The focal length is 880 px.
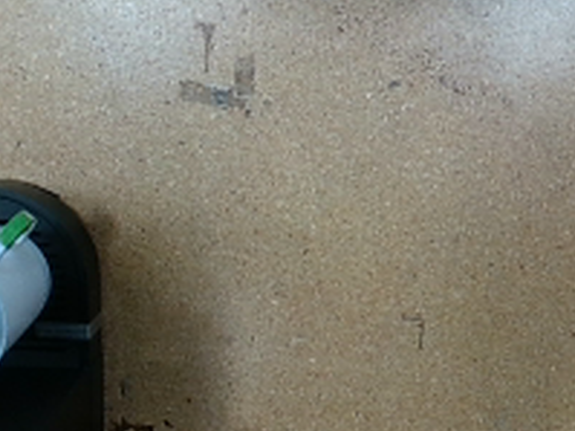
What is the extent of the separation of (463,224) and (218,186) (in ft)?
0.501

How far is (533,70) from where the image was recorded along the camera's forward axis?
518 mm

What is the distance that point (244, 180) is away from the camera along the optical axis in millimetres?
541

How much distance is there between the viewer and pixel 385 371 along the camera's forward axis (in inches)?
22.13

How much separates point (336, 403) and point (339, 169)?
15.3 cm

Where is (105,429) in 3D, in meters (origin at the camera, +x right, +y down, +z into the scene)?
(-0.119, 0.140, 0.582)

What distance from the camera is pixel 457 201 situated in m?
0.536

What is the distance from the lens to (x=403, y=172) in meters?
0.534

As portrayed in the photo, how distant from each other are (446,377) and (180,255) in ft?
0.610

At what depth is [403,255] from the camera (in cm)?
54.5

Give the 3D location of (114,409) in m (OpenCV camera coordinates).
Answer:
(-0.113, 0.126, 0.579)

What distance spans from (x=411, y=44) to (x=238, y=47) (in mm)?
102

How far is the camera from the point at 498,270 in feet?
1.783

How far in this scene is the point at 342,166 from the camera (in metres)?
0.536

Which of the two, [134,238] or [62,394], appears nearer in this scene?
[62,394]

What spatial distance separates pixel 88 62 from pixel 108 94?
0.071 ft

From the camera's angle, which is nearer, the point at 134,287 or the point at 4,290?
the point at 4,290

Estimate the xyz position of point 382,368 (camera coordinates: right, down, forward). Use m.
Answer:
(0.061, 0.098, 0.562)

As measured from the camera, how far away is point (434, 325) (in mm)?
553

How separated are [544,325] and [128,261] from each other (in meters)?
0.264
